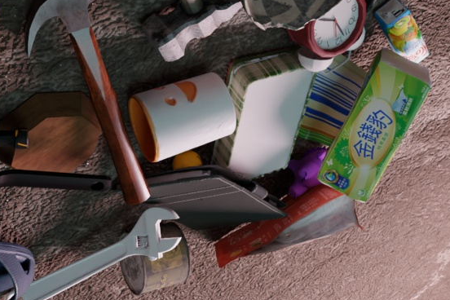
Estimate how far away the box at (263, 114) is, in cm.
100.1
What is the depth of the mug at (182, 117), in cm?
88.7
